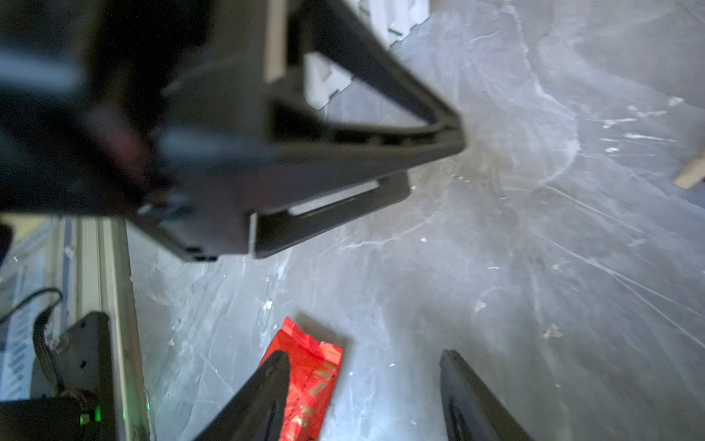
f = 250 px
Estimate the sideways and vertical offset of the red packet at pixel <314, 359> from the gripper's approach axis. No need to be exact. 0.03 m left; 0.07 m down
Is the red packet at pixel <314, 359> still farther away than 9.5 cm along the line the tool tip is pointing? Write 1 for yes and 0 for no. 0
